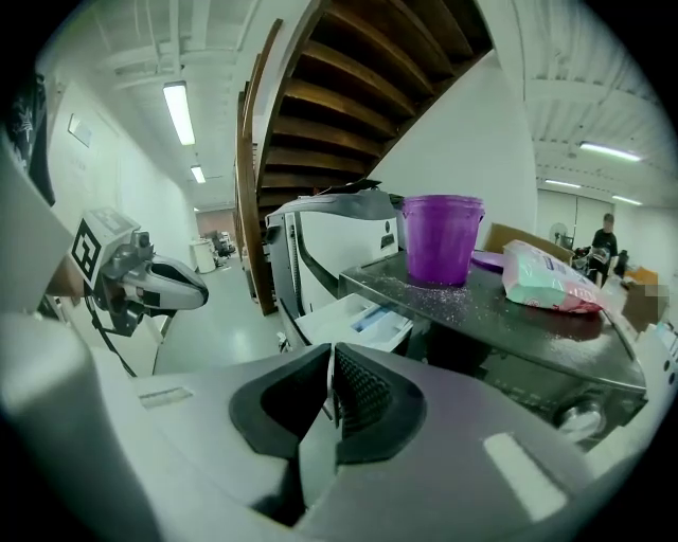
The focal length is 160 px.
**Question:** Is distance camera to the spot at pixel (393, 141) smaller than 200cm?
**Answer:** Yes

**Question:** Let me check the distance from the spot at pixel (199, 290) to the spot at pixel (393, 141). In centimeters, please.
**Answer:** ~189.9cm

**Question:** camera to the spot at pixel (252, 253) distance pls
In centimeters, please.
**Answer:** ~143.1cm

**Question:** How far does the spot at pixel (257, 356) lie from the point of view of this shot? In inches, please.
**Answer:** ~44.3in

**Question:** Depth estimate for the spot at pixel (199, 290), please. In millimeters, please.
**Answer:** ~160mm

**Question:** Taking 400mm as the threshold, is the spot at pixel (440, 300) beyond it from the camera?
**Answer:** No

